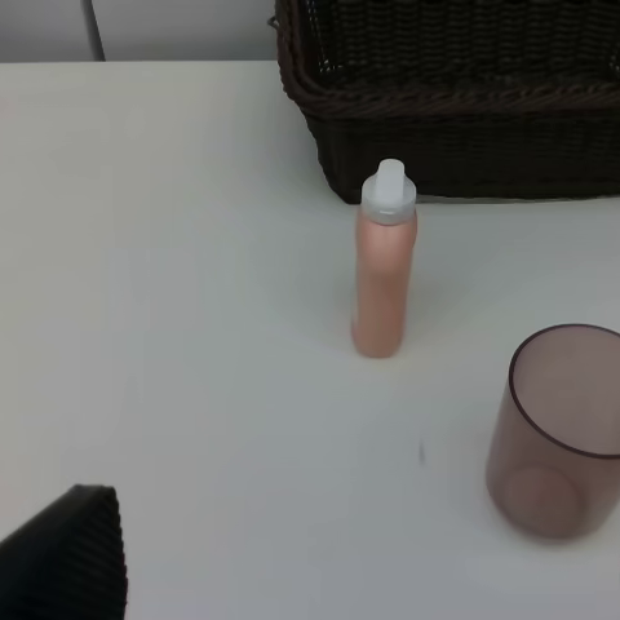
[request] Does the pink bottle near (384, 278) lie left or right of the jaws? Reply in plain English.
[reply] To reach the pink bottle near (384, 278), the hand has to go right.
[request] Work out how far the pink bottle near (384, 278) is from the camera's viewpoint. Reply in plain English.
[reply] Along the camera's viewing axis, the pink bottle near (384, 278) is 0.419 m out.
